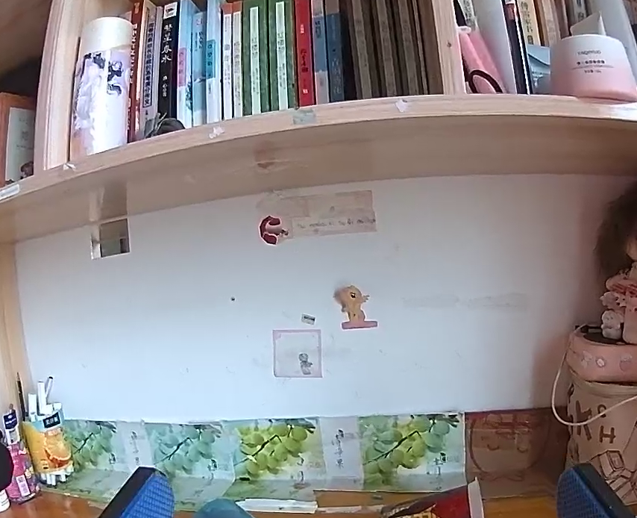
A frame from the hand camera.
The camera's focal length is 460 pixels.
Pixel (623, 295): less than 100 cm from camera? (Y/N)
Y.
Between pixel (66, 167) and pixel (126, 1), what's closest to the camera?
pixel (66, 167)
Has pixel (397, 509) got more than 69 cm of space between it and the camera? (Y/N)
N.
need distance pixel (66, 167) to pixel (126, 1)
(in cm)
30.0
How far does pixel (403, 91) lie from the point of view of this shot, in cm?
47.2
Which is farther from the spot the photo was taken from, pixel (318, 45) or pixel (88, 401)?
pixel (88, 401)
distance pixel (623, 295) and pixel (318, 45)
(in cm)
48.0
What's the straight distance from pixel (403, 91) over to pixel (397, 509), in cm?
45.4
